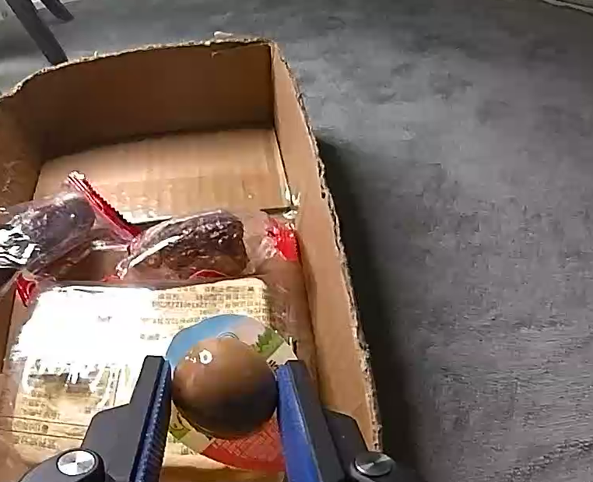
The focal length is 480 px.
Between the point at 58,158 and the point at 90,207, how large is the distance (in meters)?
0.08

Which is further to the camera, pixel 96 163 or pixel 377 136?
pixel 377 136

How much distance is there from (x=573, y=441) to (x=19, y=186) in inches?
13.03

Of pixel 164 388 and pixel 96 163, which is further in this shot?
pixel 96 163

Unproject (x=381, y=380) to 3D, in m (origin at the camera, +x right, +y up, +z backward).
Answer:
(0.040, -0.062, -0.209)

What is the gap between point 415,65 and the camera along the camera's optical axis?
0.36 meters

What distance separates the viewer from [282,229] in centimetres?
22.7

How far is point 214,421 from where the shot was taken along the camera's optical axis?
111 millimetres

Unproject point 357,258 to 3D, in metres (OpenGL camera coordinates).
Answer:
(0.032, -0.009, -0.248)

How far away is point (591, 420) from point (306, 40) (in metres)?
0.34

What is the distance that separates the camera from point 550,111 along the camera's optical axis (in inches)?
13.03

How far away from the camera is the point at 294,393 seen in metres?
0.10

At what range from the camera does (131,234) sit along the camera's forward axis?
0.787ft

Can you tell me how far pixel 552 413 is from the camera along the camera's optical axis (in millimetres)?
197

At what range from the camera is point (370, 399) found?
0.456 feet

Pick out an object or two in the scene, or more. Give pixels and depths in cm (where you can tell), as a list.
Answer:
- brown chocolate egg snack [224, 385]: 11.2 cm
- flat clear packet [77, 350]

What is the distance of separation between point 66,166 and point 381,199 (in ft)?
0.64

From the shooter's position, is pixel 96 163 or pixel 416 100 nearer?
pixel 96 163
